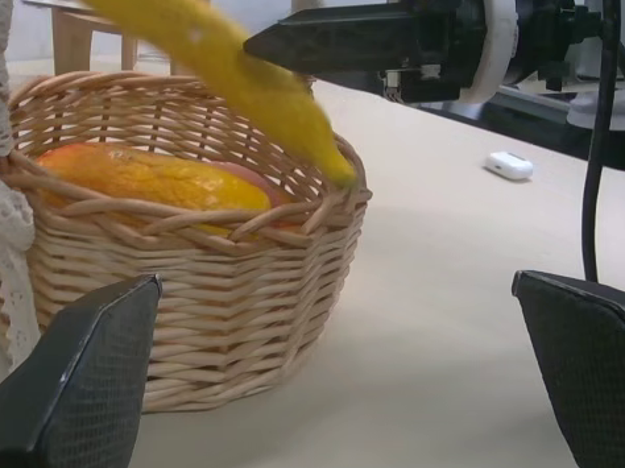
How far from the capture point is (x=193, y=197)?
0.758ft

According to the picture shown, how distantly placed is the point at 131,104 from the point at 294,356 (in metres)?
0.205

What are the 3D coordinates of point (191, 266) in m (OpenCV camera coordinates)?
(-0.048, 0.013, 0.204)

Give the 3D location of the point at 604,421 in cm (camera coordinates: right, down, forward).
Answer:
(4.1, 2.6, 7.4)

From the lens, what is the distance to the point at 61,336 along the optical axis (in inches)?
2.67

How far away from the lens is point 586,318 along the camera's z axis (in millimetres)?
81

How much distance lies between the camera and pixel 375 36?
20.7cm

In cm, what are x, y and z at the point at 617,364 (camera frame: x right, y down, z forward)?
(4.2, 1.8, 7.3)

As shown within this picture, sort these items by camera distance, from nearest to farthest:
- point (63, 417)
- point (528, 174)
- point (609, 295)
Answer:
point (63, 417)
point (609, 295)
point (528, 174)

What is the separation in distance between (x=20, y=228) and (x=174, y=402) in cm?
10.2

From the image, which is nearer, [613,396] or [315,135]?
[613,396]

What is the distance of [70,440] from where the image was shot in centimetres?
5.8

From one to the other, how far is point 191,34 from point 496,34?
12.2 cm

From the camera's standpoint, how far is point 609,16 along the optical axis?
21.3 centimetres

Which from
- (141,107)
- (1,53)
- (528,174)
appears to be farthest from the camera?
(528,174)

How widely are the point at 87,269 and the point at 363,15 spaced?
14.6cm

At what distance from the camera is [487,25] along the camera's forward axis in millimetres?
218

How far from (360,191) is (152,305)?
151mm

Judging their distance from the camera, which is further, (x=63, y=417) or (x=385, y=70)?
(x=385, y=70)

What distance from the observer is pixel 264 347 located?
241 mm

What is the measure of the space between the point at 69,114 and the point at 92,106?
0.061 ft

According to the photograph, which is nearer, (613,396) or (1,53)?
(613,396)

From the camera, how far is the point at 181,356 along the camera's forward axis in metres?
0.220
